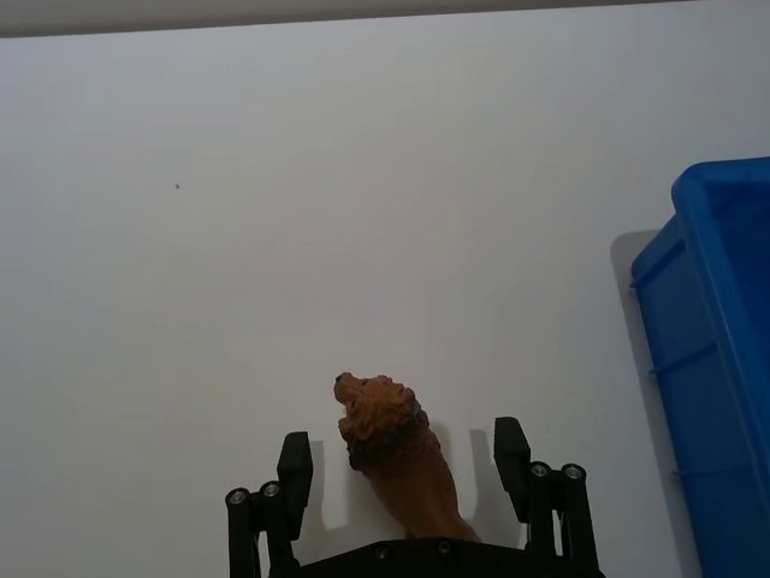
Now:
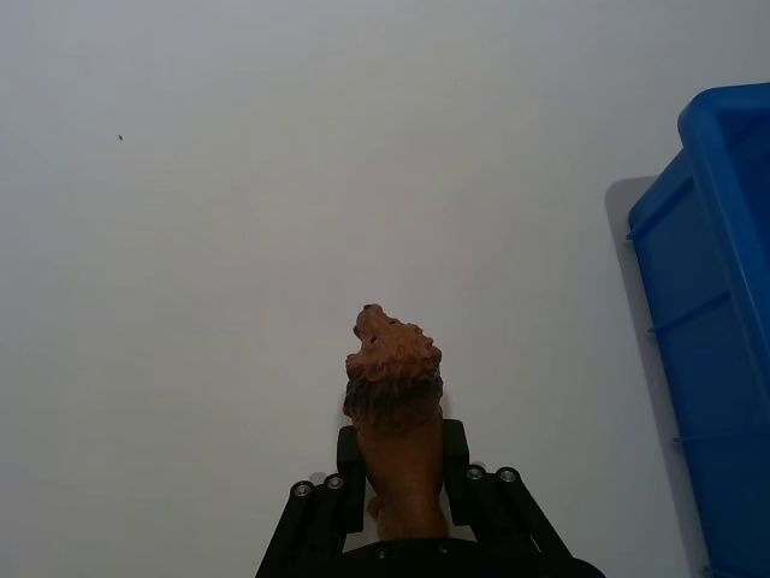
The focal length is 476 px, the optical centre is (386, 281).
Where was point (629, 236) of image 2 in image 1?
[632, 285]
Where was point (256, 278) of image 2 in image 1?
[296, 316]
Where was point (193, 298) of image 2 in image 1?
[239, 331]
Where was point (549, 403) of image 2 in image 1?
[557, 437]
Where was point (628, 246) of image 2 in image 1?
[631, 293]
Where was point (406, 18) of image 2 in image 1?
[431, 83]
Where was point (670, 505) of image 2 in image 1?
[670, 535]
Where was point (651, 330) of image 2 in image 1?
[652, 372]
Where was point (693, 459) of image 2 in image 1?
[690, 492]
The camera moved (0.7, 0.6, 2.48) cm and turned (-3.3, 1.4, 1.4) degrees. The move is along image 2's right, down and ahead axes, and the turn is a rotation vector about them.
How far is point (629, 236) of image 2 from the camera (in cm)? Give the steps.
In image 1: (632, 285)
Lens distortion: small
Corrected for the turn = (632, 285) rotated by (3.3, -1.4, -1.4) degrees = (617, 252)
Shift in y = 252 - 236 = 16 px
Pixels from centre = 252 - 281 = -29 px
Depth = (focal length · move down - pixels from centre · move ahead) / shift = (476 · 0.6 - (-29) · 2.48) / 16 = (285.6 - (-71.92)) / 16 = 357.52 / 16 = 22.3 cm
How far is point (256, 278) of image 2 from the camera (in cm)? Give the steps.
In image 1: (296, 316)
Lens distortion: small
Corrected for the turn = (296, 316) rotated by (3.3, -1.4, -1.4) degrees = (285, 291)
Shift in x = 285 - 256 = 29 px
Pixels from centre = 285 - 386 = -101 px
Depth = (focal length · move right - pixels from centre · move ahead) / shift = (476 · 0.7 - (-101) · 2.48) / 29 = (333.2 - (-250.48)) / 29 = 583.68 / 29 = 20.1 cm
